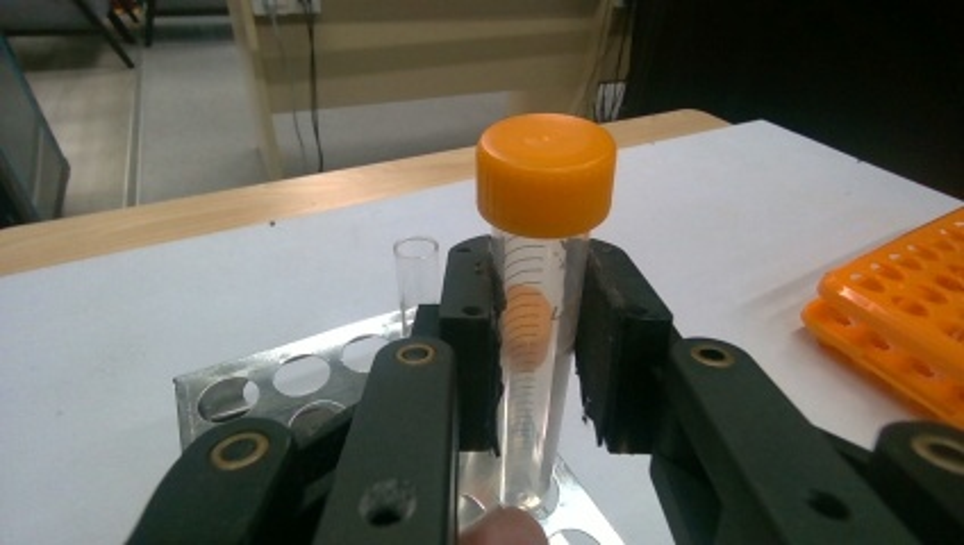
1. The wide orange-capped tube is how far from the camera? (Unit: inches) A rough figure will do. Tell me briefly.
The distance between the lens and the wide orange-capped tube is 3in.
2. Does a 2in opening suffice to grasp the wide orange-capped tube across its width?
Yes.
